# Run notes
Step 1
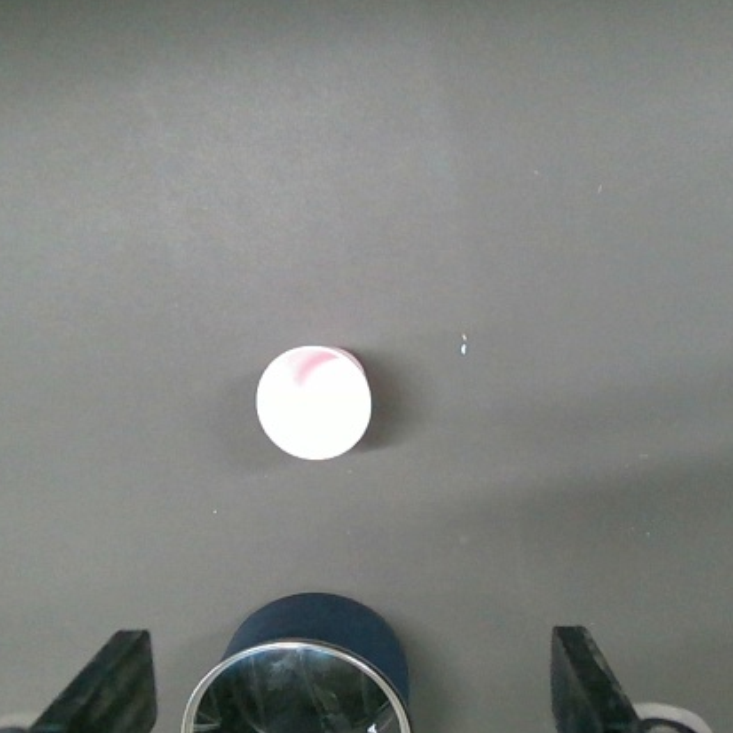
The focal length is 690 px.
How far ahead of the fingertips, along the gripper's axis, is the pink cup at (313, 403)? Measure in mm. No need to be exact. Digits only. 309
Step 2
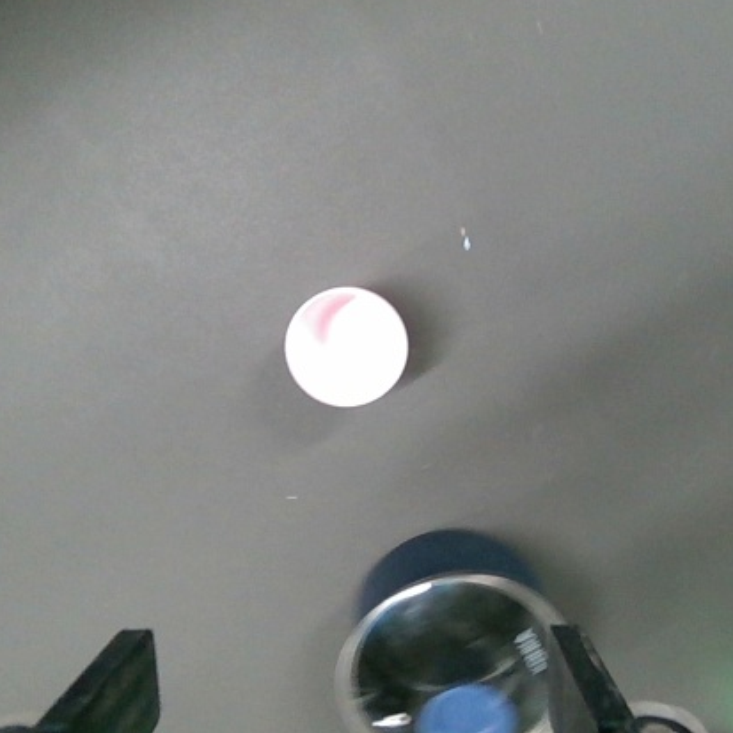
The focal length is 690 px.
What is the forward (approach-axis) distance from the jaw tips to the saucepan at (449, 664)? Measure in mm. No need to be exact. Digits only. 350
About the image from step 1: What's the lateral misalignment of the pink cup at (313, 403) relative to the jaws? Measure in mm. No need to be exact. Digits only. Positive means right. -48
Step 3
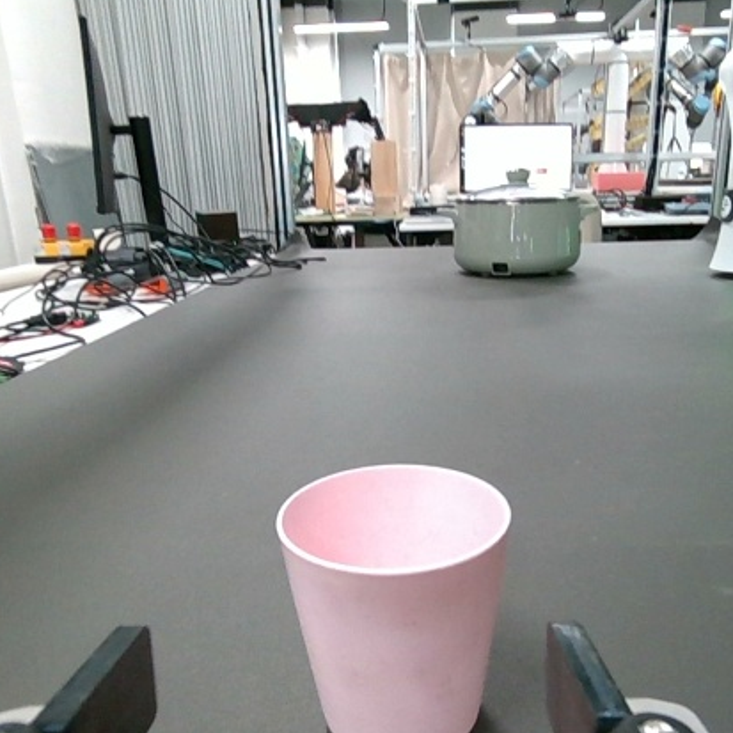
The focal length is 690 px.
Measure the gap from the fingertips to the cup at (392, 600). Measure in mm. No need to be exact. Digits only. 33
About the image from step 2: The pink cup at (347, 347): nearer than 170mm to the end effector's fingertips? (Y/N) N.
